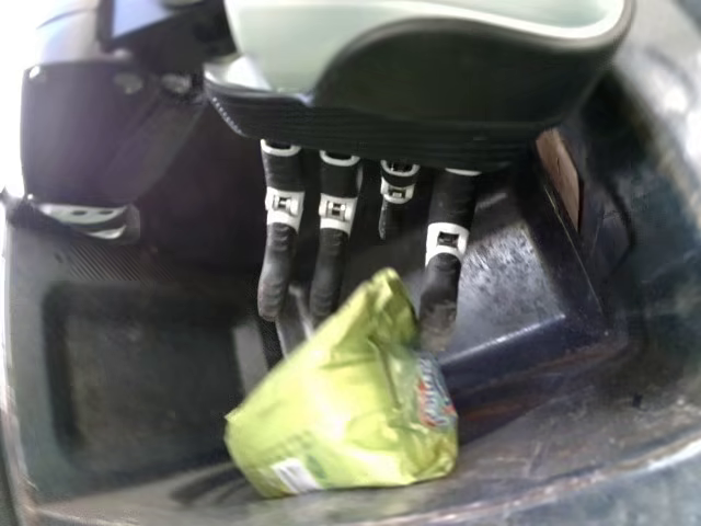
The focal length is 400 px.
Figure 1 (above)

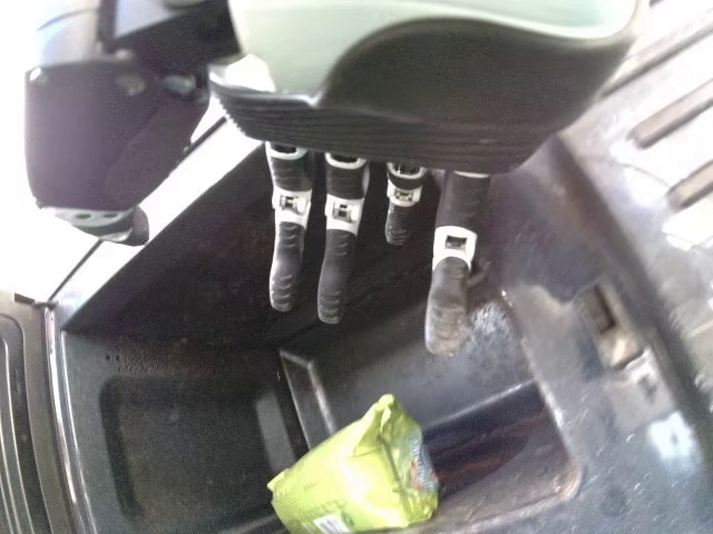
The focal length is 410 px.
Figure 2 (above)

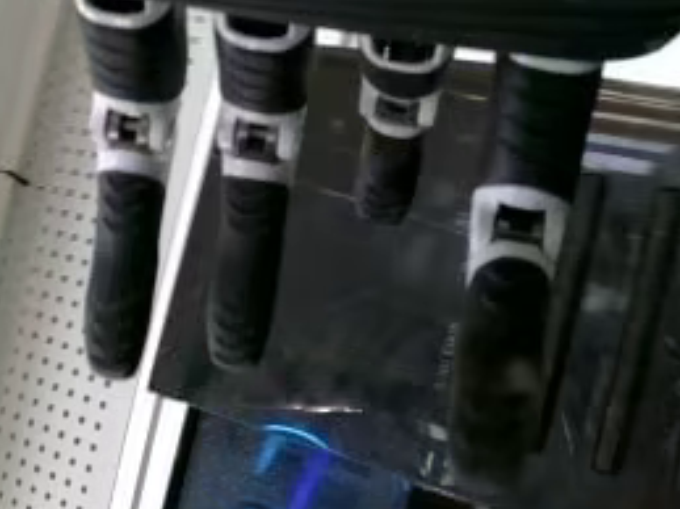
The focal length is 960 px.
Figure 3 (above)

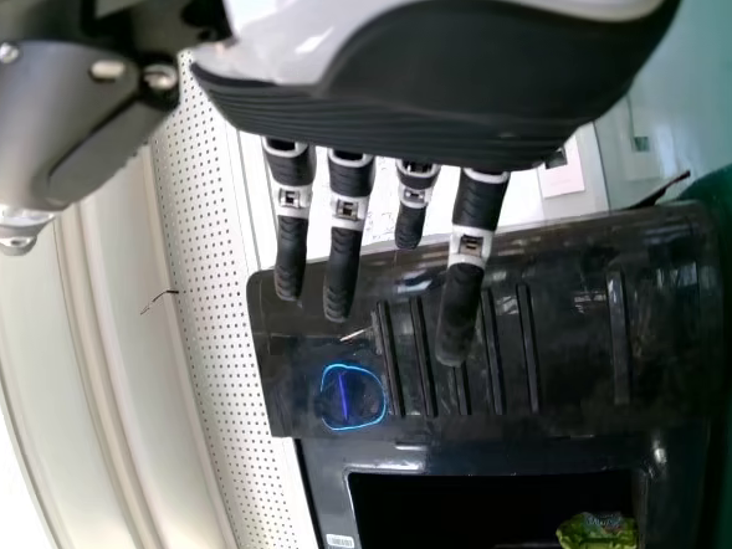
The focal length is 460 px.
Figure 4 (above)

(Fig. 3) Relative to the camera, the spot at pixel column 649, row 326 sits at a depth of 20.1 centimeters.
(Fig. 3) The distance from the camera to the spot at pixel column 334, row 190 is 24.0 centimeters.
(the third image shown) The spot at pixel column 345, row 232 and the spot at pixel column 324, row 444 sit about 5.3 centimeters from each other.
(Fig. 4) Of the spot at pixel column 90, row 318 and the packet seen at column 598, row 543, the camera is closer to the packet seen at column 598, row 543.
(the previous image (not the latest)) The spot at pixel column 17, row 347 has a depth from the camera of 108.6 centimeters.
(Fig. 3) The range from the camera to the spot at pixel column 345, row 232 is 23.7 centimeters.
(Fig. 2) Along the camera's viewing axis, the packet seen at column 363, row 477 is 14.7 centimeters out.
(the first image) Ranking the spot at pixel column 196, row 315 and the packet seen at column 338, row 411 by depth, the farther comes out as the spot at pixel column 196, row 315.
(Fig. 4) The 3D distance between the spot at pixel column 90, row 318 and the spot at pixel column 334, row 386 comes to 84.3 centimeters.
